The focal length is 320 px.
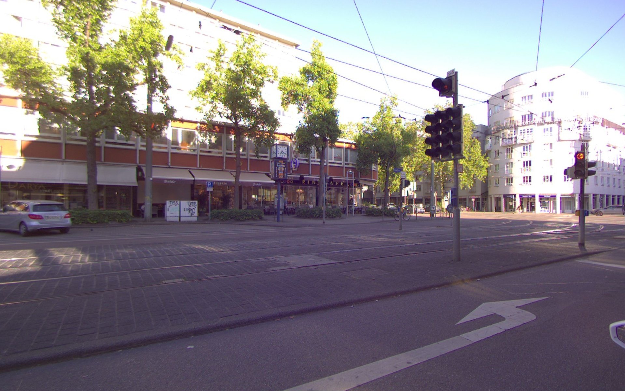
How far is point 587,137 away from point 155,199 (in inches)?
2721

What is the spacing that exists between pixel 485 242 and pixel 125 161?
2459 centimetres

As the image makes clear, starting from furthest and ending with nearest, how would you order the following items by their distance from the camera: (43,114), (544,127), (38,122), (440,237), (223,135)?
(544,127), (223,135), (38,122), (43,114), (440,237)

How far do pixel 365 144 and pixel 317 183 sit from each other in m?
7.06

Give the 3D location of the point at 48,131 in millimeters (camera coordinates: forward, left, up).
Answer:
(21829, 18157, 4342)

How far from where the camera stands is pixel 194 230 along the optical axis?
16892 mm

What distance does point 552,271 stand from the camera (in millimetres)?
6698

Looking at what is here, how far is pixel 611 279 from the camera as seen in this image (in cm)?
611

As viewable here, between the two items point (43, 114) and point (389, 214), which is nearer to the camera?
point (43, 114)

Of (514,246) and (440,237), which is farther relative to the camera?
(440,237)

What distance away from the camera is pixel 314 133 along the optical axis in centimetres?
3332

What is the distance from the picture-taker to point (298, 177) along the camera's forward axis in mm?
34947

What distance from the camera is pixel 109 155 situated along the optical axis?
23696 mm

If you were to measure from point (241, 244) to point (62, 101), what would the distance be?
17.8 m

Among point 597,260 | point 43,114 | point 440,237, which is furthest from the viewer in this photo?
point 43,114

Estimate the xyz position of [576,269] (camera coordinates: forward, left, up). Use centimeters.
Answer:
(697, -569, -150)

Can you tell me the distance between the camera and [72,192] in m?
24.8

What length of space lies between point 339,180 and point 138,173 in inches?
824

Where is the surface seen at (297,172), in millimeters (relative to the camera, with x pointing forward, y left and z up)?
(32942, 1794, 2512)

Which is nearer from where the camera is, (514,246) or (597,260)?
(597,260)

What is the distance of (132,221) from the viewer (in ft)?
65.0

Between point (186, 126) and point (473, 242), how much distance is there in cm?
2388

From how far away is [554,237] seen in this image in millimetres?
12354
